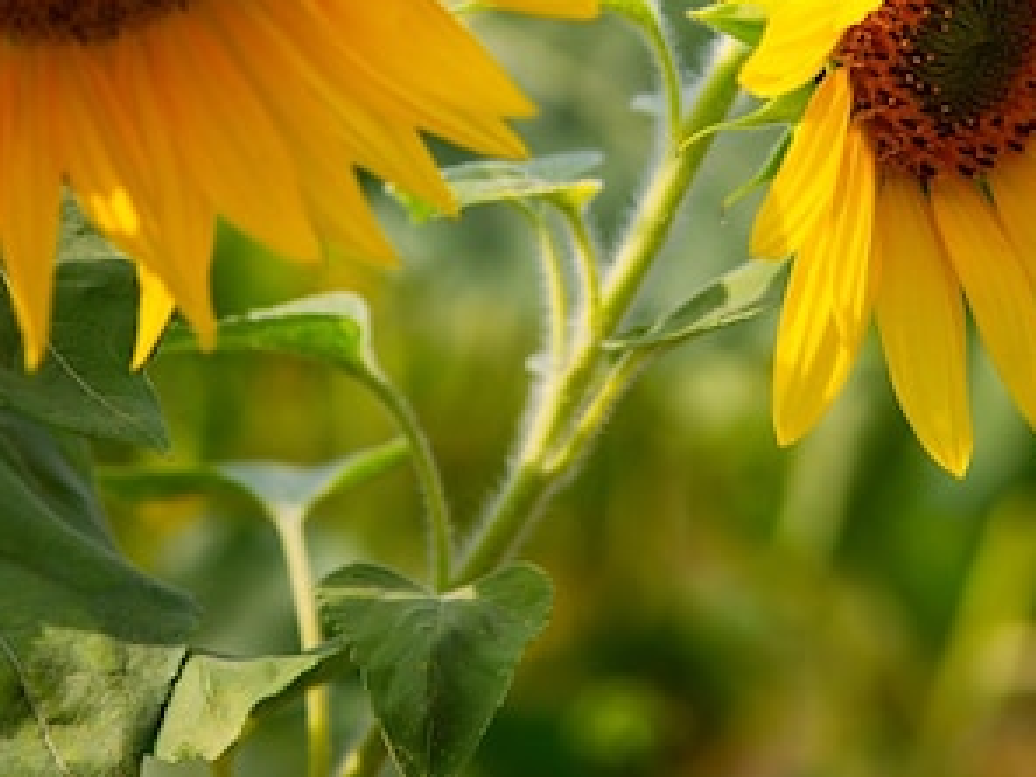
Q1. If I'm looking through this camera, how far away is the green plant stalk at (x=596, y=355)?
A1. The green plant stalk at (x=596, y=355) sits about 27.9 inches away.

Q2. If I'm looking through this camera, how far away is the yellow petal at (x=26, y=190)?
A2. The yellow petal at (x=26, y=190) sits about 26.5 inches away.

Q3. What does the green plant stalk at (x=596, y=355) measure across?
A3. That'd be about 0.4 inches.

